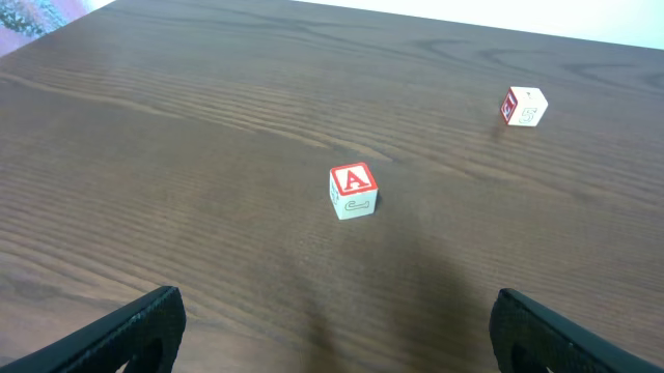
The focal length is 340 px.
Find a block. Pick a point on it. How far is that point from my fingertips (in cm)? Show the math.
Where the fingertips would meet: pixel (331, 306), depth ~ 9.5 cm
Block: pixel (354, 188), depth ~ 25.2 cm
Ahead = object depth - fingertip depth = 25.2 - 9.5 = 15.7 cm
Right of the fingertips ~ 1.5 cm
Down from the fingertips ~ -3.3 cm
Distance = sqrt(ahead**2 + right**2 + down**2) = sqrt(15.7**2 + 1.5**2 + (-3.3)**2) = 16.1 cm
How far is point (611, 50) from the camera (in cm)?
47.9
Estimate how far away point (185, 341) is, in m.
0.204
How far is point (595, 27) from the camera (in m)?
0.501
